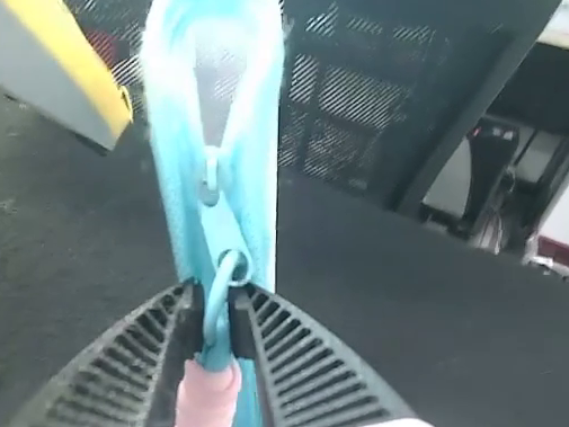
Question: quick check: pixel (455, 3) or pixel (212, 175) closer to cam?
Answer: pixel (212, 175)

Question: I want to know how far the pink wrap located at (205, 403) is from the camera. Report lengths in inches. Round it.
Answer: approximately 6 inches

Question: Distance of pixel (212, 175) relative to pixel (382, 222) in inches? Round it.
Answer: approximately 12 inches

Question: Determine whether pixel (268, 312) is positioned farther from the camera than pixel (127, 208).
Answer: nope

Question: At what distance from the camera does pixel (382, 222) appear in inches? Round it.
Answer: approximately 16 inches

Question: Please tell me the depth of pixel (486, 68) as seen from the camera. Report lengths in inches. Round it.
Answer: approximately 16 inches

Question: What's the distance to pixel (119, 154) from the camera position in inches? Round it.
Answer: approximately 17 inches

